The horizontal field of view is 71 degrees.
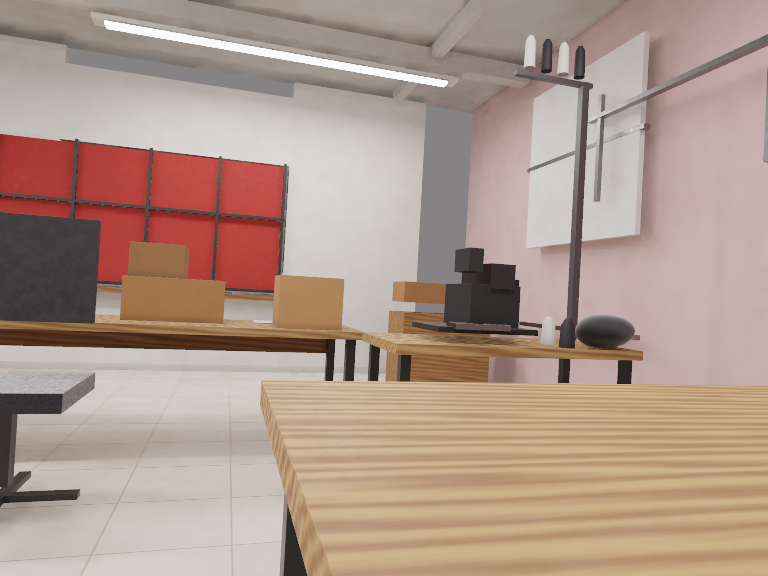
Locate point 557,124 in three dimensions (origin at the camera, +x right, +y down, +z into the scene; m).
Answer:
(1.706, -1.608, 5.324)

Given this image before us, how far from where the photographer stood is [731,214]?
11.807 ft

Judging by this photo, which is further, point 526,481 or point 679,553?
point 526,481

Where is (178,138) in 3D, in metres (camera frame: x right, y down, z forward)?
(-2.410, -1.753, 6.348)

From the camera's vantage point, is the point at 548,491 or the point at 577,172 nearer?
the point at 548,491

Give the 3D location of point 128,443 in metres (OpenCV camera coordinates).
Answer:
(-1.600, 0.974, 3.390)

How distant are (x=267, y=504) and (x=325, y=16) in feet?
14.994

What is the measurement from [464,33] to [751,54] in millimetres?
2473

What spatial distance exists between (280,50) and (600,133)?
10.297ft

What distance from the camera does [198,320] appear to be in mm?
3515

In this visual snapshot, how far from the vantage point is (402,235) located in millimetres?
7118

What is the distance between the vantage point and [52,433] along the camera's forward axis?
3.514 metres

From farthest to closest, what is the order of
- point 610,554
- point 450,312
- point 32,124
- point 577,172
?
point 32,124, point 577,172, point 450,312, point 610,554

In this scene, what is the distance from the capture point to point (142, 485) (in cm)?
270.2

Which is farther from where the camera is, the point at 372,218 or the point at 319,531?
the point at 372,218

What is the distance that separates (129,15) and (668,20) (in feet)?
15.255

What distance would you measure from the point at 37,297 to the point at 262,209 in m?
4.163

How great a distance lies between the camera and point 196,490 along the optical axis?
8.779ft

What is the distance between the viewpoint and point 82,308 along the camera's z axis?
259.2 cm

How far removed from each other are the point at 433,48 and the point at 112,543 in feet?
17.104

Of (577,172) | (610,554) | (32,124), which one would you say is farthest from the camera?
(32,124)

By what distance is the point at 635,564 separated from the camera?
388 millimetres

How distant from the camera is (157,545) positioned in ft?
6.865
